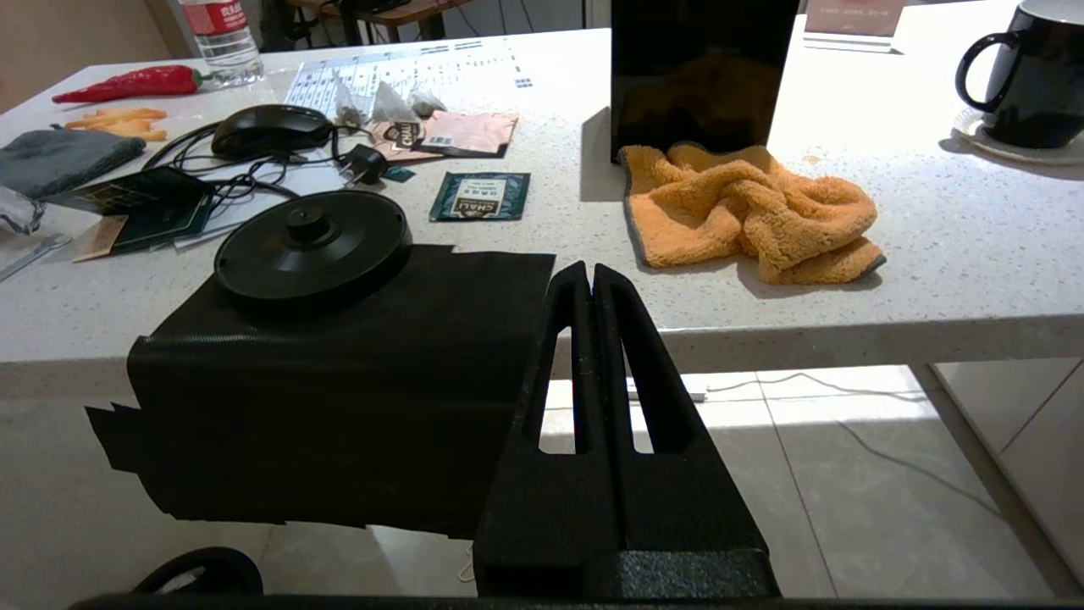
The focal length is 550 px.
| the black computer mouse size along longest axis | 11 cm |
